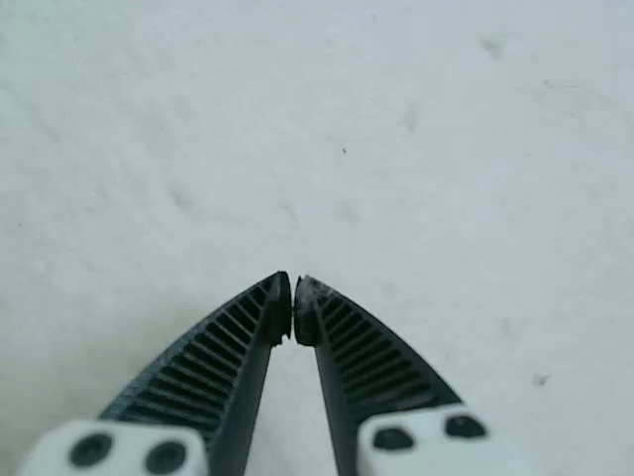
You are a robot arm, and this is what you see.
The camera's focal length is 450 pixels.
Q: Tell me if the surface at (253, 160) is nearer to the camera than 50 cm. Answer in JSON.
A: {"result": true}
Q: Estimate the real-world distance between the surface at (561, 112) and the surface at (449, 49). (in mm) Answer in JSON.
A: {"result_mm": 67}
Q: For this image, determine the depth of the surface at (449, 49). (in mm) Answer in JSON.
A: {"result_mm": 225}
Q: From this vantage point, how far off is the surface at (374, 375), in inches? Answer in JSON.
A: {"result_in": 3.7}
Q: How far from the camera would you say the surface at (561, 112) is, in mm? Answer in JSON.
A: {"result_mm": 233}
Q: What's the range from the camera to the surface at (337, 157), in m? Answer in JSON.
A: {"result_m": 0.195}
